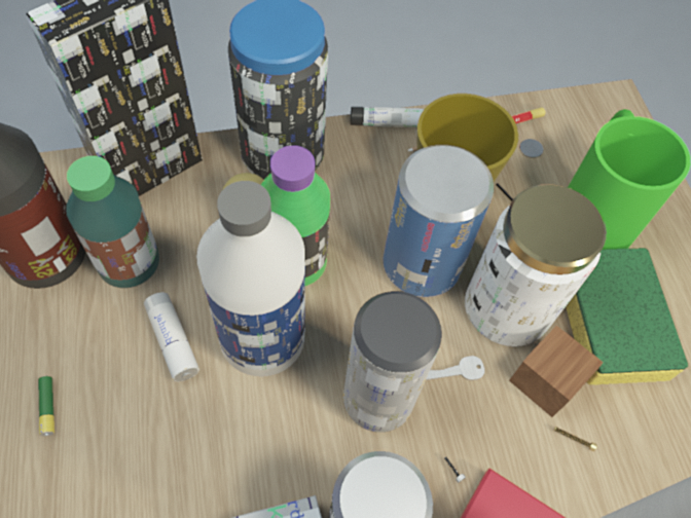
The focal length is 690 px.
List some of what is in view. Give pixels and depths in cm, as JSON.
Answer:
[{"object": "jar", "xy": [534, 263], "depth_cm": 45.0}, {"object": "bottle", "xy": [254, 282], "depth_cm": 41.1}, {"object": "sponge", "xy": [626, 321], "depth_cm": 53.8}, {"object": "coin", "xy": [531, 148], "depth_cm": 65.4}]

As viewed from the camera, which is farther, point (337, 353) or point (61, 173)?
point (61, 173)

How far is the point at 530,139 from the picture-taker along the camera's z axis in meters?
0.66

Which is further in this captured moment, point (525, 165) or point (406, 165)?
point (525, 165)

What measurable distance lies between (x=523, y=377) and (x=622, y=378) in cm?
7.8

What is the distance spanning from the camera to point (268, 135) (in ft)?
1.83

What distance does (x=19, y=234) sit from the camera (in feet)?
1.61

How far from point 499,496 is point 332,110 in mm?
1522

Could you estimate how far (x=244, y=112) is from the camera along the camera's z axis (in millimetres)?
550

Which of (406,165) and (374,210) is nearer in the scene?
(406,165)

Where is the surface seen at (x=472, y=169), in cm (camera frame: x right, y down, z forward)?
(8.9, -6.3, 48.8)

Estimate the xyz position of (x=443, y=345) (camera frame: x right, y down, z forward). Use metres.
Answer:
(0.078, 0.069, 0.552)

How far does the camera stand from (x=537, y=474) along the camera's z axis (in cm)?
50.6

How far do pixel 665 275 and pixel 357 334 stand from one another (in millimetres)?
322

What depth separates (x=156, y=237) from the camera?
1.930 feet

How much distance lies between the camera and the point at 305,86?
0.52 meters

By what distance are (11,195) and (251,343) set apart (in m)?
0.19

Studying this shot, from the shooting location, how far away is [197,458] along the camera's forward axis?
0.50 metres
